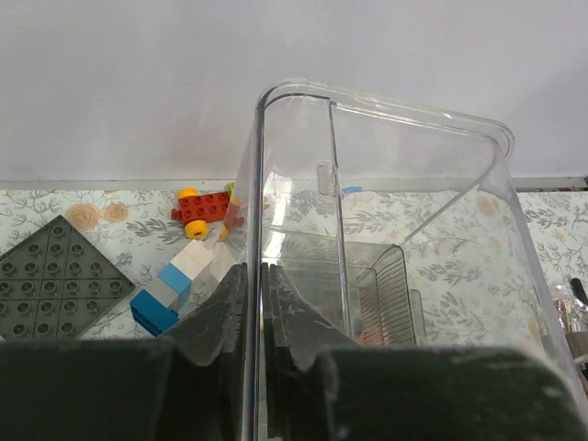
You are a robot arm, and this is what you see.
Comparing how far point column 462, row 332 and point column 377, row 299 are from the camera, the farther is point column 377, row 299.
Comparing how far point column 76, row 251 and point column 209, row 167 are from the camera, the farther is point column 209, row 167.
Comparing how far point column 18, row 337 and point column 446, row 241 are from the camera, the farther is point column 18, row 337.
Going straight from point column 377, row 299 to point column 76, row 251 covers 340 mm.
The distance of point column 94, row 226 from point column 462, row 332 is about 412 mm.
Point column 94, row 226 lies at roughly 465 mm from the camera.
